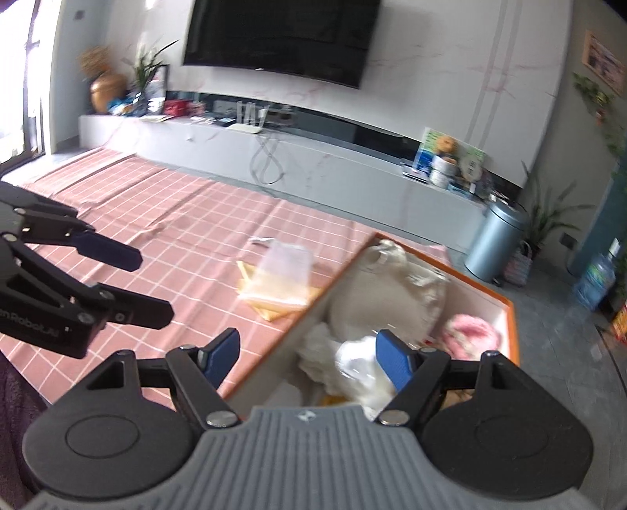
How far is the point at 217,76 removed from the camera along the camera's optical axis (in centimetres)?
159.1

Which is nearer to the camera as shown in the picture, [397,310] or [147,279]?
[397,310]

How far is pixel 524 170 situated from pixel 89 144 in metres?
3.228

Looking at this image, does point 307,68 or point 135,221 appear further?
point 307,68

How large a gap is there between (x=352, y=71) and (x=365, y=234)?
1228 mm

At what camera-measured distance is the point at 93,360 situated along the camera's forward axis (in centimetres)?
24.9

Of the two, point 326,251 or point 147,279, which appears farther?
point 326,251

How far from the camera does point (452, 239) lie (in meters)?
1.550

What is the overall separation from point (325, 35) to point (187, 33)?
93.3 centimetres

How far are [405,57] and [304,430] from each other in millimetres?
1803

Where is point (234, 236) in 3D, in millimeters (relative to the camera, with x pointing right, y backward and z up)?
(-133, -503, 47)

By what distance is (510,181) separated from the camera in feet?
4.841

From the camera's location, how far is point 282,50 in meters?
1.348

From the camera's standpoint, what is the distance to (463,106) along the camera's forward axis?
134.6cm

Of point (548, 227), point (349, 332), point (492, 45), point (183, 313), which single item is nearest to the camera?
point (349, 332)

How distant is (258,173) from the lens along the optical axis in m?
1.633

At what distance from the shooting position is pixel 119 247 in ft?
0.597

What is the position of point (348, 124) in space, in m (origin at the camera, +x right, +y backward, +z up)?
(0.231, -1.604, 0.826)

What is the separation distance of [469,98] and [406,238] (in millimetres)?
933

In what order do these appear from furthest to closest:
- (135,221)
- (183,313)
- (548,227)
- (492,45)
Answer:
(548,227) > (492,45) > (135,221) > (183,313)

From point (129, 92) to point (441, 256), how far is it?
2478mm

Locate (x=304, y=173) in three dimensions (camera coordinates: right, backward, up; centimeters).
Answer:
(-3.1, -157.3, 50.0)

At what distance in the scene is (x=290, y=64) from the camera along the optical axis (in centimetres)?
138.9
